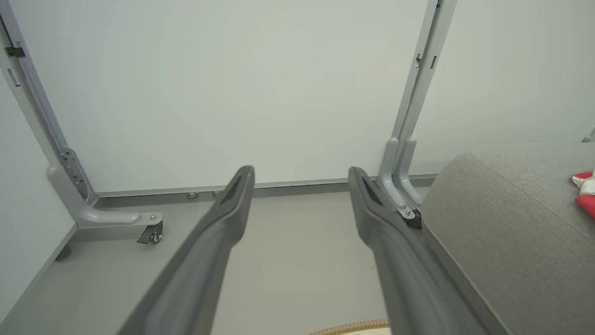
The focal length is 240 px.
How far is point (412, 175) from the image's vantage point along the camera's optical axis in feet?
2.97

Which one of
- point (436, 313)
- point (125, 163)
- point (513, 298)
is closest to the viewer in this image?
point (436, 313)

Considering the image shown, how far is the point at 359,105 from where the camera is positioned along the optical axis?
71.1 centimetres

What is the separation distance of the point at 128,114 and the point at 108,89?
2.85 inches

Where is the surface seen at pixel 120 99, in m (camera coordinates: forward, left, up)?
(0.575, 0.446, 0.171)

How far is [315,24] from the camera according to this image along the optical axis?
1.862 ft

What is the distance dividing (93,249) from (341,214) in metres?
0.75

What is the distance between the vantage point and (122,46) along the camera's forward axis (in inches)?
20.22

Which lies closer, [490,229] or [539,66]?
[490,229]

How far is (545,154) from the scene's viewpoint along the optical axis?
0.49 meters

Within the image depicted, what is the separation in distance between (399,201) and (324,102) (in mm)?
404

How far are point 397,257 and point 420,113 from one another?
80.9cm

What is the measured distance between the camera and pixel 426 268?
0.06 metres

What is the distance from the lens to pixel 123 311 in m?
0.52

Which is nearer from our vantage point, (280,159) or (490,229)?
(490,229)

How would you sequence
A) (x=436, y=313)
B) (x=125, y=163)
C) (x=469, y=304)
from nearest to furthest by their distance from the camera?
(x=436, y=313)
(x=469, y=304)
(x=125, y=163)

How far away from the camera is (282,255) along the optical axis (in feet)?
2.20

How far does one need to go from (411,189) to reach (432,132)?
20.9cm

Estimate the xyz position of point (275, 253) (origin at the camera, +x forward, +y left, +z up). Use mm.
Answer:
(672, 62, -242)

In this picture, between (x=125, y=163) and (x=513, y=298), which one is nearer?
(x=513, y=298)

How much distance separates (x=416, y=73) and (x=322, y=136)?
331mm

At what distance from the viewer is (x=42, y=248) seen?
1.608 feet

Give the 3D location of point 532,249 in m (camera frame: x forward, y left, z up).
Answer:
(0.386, -0.394, -0.139)
